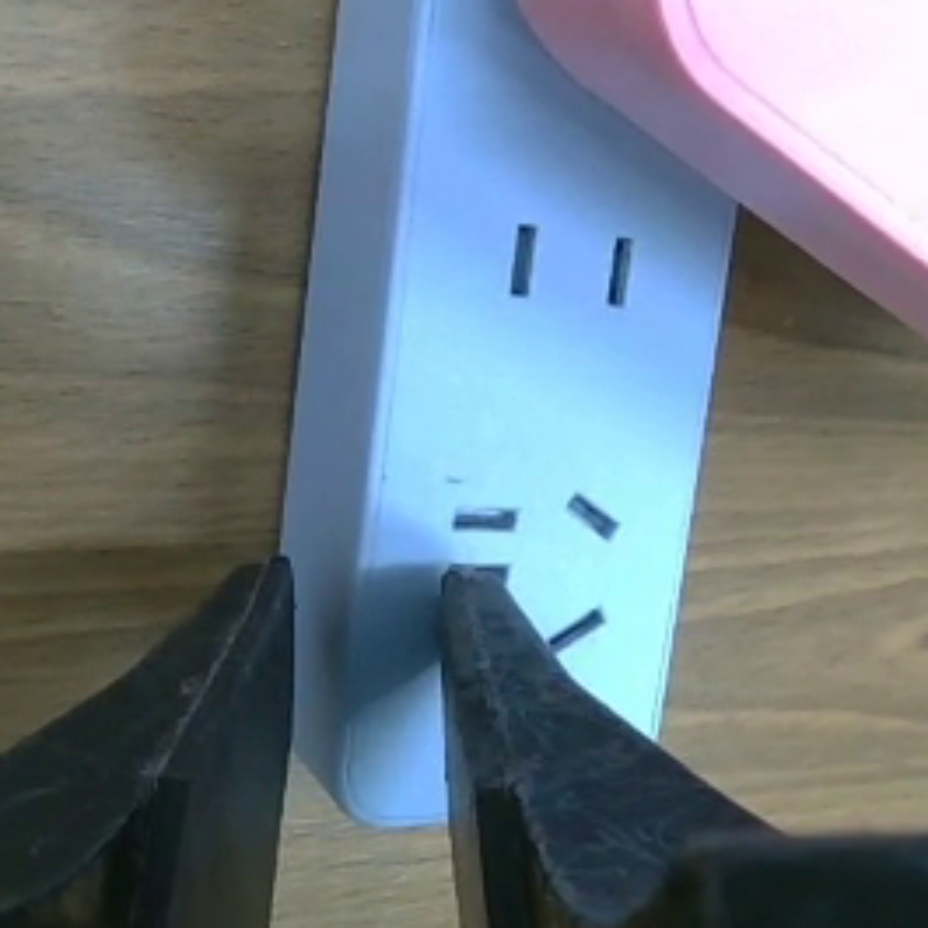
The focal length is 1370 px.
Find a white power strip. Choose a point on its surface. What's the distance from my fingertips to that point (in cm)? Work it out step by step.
Where the fingertips would meet: at (362, 596), depth ≈ 14.9 cm
White power strip: at (520, 260), depth ≈ 14.9 cm
Forward = object depth - fingertip depth = 14.9 - 14.9 = 0.0 cm
Right of the fingertips ≈ 1.7 cm
Down from the fingertips ≈ -3.6 cm
Distance = √(forward² + right² + down²) = √(0.0² + 1.7² + (-3.6)²) = 4.0 cm
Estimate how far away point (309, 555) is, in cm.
16.0
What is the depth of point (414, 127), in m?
0.140
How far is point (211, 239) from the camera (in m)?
0.159
